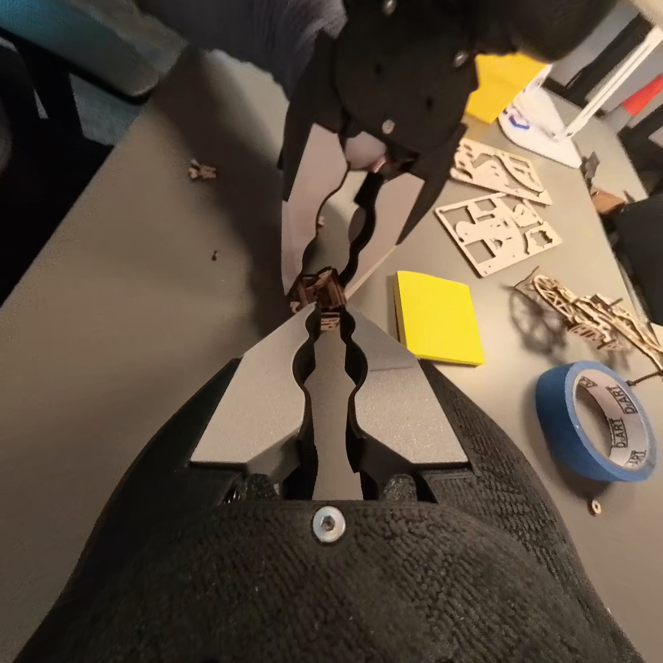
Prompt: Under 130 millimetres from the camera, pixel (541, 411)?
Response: No.

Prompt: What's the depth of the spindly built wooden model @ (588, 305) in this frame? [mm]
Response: Around 291 millimetres.

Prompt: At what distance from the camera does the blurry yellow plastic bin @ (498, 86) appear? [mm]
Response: Around 373 millimetres.

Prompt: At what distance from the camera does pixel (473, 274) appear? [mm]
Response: Around 283 millimetres.

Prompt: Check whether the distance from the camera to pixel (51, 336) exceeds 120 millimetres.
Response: Yes.

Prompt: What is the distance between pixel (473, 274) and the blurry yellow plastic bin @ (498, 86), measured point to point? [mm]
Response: Around 297 millimetres.

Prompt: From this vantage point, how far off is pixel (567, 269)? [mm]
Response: Around 341 millimetres.

